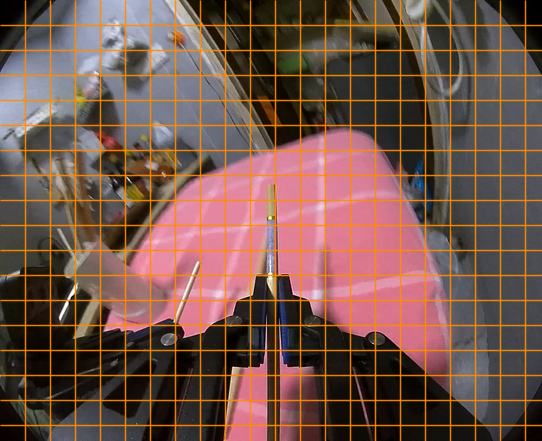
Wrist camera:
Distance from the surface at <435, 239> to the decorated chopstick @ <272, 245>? Roughly 108.5 cm
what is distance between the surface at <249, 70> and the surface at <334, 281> Roughly 142.1 cm
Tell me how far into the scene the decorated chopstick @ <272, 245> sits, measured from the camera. Roughly 12.9 cm
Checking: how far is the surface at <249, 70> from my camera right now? Roughly 108.7 cm
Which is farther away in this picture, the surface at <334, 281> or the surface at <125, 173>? The surface at <125, 173>
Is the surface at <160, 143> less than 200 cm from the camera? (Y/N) Y
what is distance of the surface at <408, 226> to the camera Roughly 16.6 cm
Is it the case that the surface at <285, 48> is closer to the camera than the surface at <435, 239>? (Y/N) N
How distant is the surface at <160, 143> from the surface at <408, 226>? Roughly 90.9 cm
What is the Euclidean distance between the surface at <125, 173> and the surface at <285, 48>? Roughly 168.2 cm
